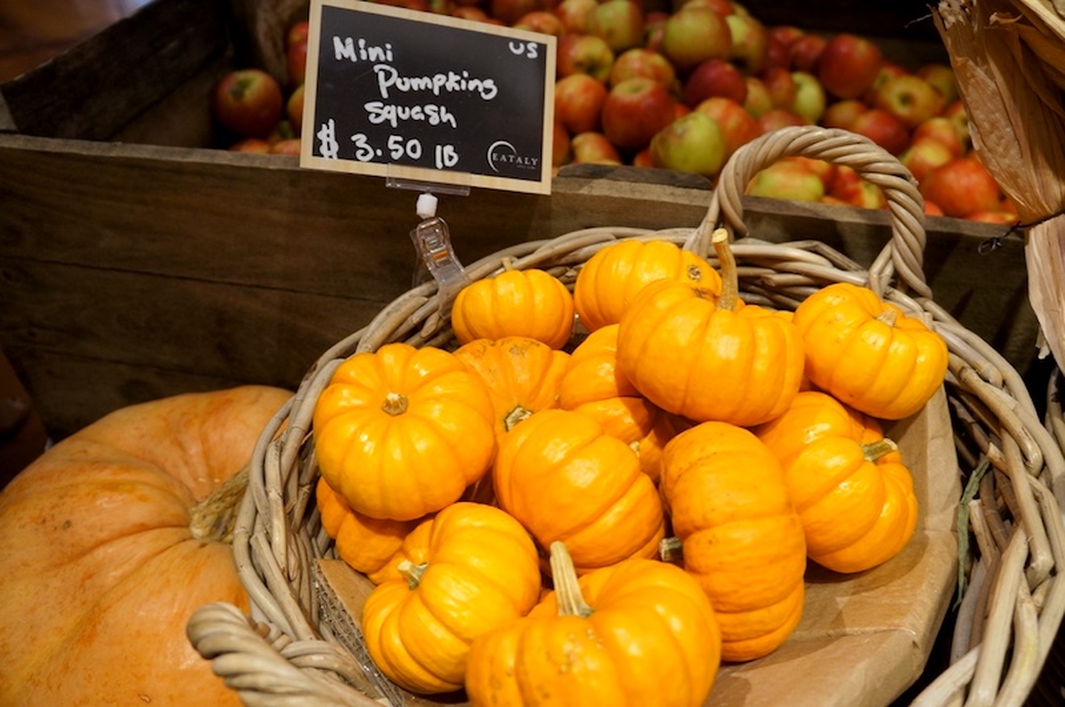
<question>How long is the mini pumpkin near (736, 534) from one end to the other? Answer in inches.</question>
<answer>3.5 inches.</answer>
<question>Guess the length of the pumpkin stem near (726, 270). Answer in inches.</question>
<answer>That's around 1.4 inches.</answer>
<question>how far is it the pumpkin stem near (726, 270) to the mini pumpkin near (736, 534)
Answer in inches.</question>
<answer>My estimate is 4.4 inches.</answer>
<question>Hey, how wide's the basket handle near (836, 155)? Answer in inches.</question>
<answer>Approximately 3.9 inches.</answer>
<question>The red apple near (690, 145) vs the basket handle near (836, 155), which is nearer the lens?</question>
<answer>Pretty sure it's the basket handle.</answer>
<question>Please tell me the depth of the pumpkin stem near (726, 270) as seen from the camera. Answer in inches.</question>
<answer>16.4 inches or so.</answer>
